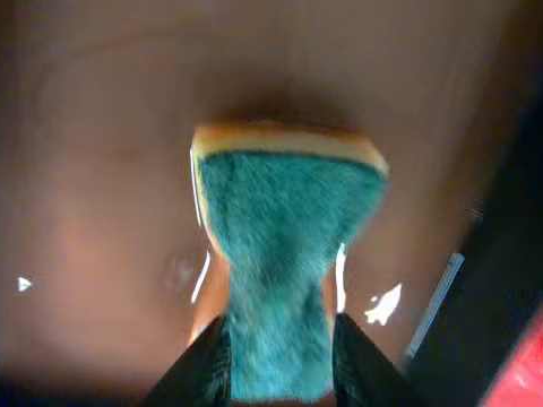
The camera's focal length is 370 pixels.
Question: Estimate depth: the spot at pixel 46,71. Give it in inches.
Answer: The camera is 4.3 in from the spot at pixel 46,71.

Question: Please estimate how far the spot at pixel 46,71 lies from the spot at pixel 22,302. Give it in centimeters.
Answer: They're about 8.7 cm apart.

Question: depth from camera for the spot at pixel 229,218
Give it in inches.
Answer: Maybe 3.8 in.

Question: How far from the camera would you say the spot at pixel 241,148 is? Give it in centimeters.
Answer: About 8.9 cm from the camera.

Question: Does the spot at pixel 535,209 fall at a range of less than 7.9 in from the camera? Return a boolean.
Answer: True

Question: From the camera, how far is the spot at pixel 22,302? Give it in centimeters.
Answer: About 14.1 cm from the camera.

